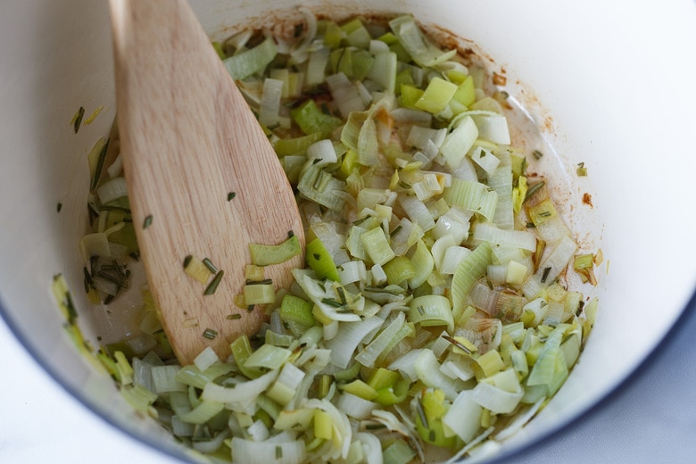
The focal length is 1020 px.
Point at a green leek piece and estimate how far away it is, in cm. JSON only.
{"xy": [469, 273], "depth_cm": 42.4}
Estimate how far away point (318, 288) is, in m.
0.407
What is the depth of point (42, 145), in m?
0.391
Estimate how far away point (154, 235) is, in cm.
37.5
